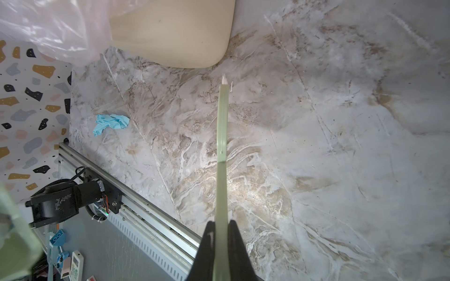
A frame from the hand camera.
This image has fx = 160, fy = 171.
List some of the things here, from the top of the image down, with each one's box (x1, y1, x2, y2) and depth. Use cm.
- translucent plastic bag: [0, 0, 147, 67]; 10.5 cm
- beige plastic bin: [110, 0, 235, 68]; 20.0 cm
- blue crumpled glove: [93, 114, 130, 136]; 43.9 cm
- aluminum rail: [59, 143, 201, 265]; 37.6 cm
- blue plastic part: [50, 229, 66, 247]; 65.6 cm
- blue plastic part: [56, 251, 70, 269]; 65.4 cm

